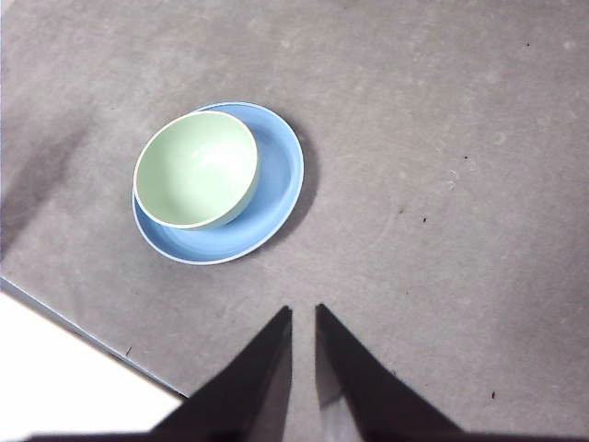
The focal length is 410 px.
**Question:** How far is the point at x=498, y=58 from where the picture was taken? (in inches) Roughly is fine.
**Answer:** The depth is 19 inches.

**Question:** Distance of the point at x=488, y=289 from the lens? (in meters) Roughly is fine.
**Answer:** 0.38 meters from the camera.

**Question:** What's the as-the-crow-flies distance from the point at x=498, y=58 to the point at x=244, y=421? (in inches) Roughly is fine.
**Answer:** approx 20 inches

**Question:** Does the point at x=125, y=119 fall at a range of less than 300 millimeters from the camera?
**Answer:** No.

